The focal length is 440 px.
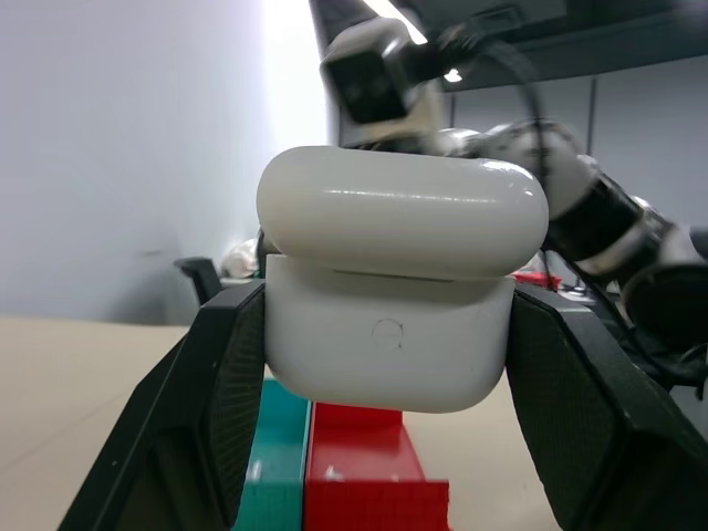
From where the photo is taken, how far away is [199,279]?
1.101m

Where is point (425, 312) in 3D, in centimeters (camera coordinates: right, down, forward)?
(1.5, 0.9, 8.4)

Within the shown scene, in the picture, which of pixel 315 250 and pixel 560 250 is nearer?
pixel 315 250

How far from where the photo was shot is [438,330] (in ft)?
0.276

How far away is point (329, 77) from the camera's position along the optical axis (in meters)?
0.209

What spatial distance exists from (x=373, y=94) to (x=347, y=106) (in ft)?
0.050

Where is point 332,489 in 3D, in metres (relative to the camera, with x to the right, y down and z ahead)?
(-0.009, 0.108, 0.208)

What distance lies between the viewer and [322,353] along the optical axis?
87mm

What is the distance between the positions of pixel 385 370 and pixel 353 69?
16.2cm

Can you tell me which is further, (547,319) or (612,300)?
(612,300)

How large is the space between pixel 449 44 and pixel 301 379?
0.185m

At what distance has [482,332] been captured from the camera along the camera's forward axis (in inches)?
3.27

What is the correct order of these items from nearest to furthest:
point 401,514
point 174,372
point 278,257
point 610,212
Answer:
point 174,372, point 278,257, point 401,514, point 610,212

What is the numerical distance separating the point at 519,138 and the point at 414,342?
22.8 centimetres

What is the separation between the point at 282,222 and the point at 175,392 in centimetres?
3.3

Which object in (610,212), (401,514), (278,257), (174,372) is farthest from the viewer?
(610,212)

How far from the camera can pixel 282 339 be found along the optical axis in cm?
8.8

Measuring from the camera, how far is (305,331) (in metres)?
0.087

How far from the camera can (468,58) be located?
0.674 ft

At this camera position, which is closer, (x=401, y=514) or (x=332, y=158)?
(x=332, y=158)

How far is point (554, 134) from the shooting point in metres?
0.269

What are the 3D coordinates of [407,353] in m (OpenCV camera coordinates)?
(0.011, 0.017, 0.086)
